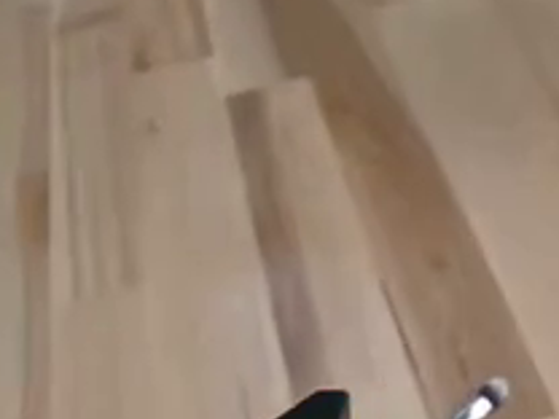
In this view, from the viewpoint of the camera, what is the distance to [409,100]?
0.430m

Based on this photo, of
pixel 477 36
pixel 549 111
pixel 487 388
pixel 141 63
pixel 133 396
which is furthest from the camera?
pixel 141 63

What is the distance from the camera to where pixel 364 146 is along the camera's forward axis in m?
0.412

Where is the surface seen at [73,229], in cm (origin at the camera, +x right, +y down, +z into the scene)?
(-8.9, 1.0, 41.0)

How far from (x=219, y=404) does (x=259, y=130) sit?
0.156 m

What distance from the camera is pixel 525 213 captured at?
14.17 inches

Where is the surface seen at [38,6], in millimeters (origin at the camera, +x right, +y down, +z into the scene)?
(-139, -120, 561)

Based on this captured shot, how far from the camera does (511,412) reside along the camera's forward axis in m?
0.295

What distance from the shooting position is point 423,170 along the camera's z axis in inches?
15.42

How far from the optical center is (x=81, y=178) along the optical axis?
43.6 centimetres

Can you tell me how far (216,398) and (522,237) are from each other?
0.138 m

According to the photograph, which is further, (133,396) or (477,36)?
(477,36)

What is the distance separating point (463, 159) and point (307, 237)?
0.080 meters

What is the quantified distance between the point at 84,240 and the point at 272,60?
143mm

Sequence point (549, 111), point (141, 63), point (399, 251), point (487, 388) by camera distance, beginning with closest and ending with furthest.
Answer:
point (487, 388)
point (399, 251)
point (549, 111)
point (141, 63)

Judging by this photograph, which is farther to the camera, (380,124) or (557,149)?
(380,124)

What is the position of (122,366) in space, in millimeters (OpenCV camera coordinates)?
(-59, 61, 348)

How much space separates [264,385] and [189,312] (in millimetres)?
51

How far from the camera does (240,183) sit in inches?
16.16

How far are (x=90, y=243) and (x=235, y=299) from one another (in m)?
0.080

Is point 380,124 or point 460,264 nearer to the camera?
point 460,264

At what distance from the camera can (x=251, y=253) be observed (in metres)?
0.377

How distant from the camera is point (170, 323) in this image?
1.177 ft
